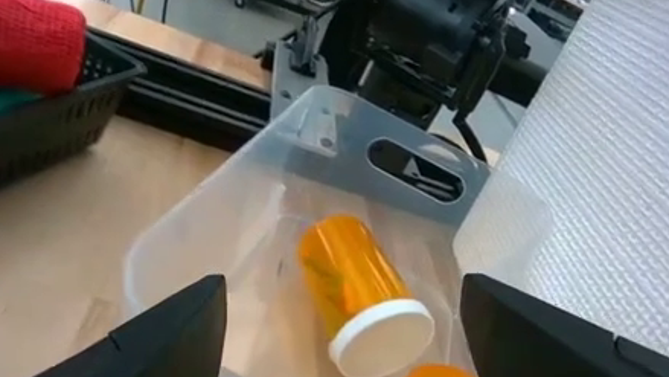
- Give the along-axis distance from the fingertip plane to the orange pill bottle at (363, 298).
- The approach depth from the fingertips to the orange pill bottle at (363, 298) is about 0.086 meters.
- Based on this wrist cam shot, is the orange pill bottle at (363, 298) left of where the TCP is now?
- No.
